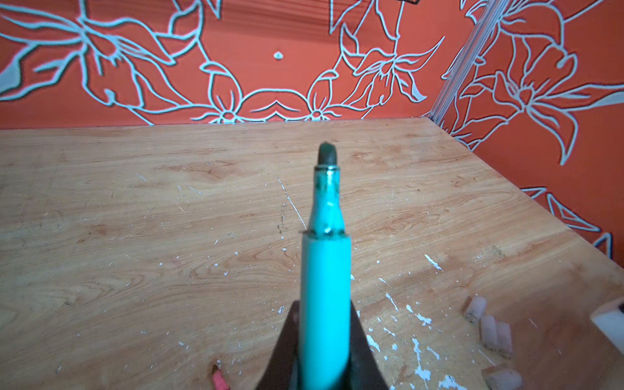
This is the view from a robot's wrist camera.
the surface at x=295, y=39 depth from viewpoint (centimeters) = 48
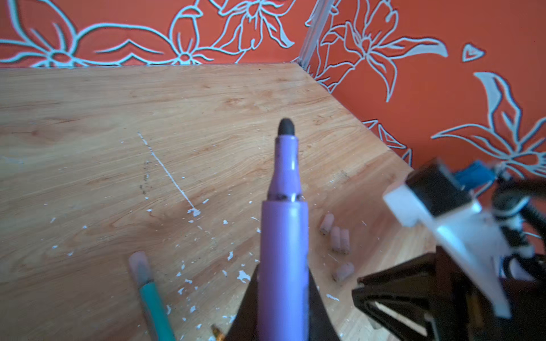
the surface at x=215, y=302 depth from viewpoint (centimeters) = 22
